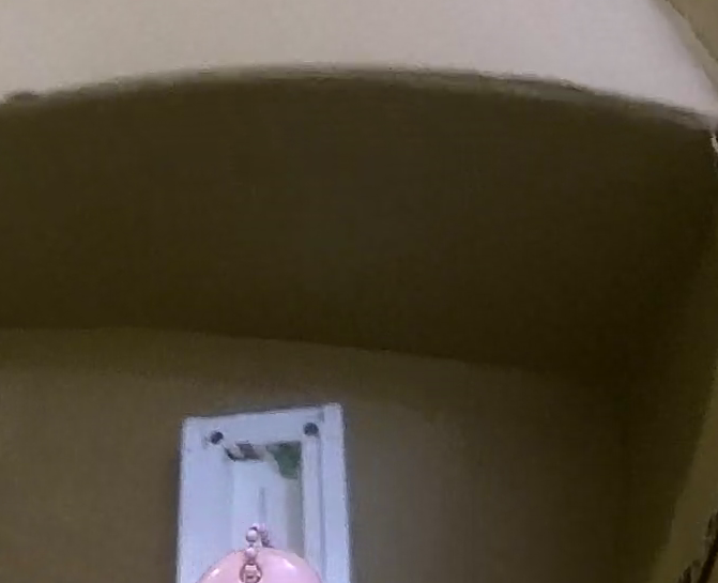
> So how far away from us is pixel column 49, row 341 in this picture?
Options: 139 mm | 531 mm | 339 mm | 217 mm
217 mm
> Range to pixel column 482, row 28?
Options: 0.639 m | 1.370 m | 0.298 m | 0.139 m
0.139 m
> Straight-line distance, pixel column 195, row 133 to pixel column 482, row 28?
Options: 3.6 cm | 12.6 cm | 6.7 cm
6.7 cm
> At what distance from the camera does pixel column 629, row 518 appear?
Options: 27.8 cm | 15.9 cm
15.9 cm
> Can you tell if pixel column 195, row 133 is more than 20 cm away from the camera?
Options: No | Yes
No
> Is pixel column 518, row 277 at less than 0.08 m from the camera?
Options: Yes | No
No
